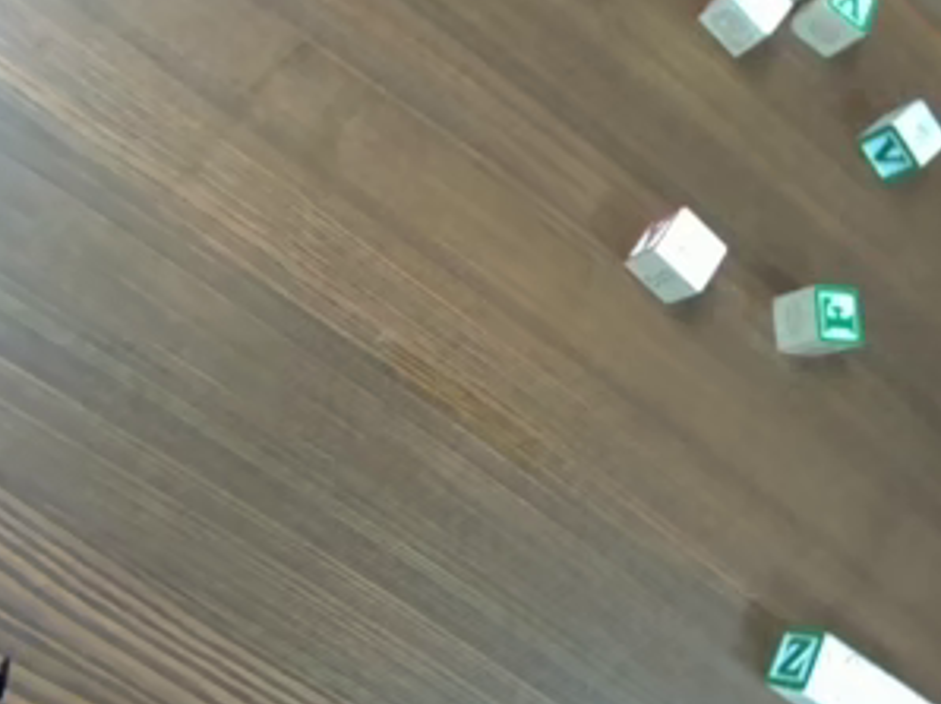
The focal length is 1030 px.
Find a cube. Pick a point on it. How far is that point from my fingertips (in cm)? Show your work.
Where the fingertips would meet: pixel (481, 669), depth: about 9.5 cm
Cube: pixel (680, 254), depth: about 48.1 cm
Ahead = object depth - fingertip depth = 48.1 - 9.5 = 38.6 cm
Right of the fingertips: about 8.9 cm
Down from the fingertips: about -5.8 cm
Total distance = sqrt(ahead^2 + right^2 + down^2) = sqrt(38.6^2 + 8.9^2 + (-5.8)^2) = 40.0 cm
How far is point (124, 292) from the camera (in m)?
0.400
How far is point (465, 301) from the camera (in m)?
0.461
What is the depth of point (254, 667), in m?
0.388
